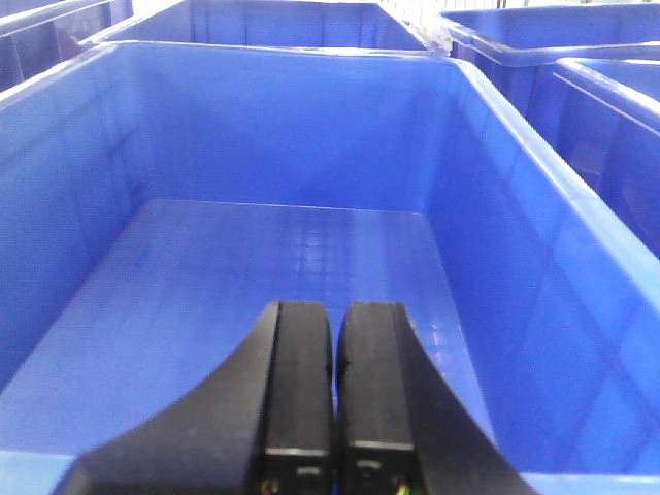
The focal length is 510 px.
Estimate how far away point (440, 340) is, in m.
0.366
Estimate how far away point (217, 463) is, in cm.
6.0
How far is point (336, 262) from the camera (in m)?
0.444
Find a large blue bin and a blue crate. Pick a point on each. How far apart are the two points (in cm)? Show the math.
Large blue bin: at (571, 31), depth ≈ 86.3 cm
Blue crate: at (253, 23), depth ≈ 91.1 cm
Difference across the image ≈ 54.3 cm
Depth difference = 91.1 − 86.3 = 4.8 cm
Total distance = √(difference across the image² + depth difference²) = √(54.3² + 4.8²) = 54.5 cm
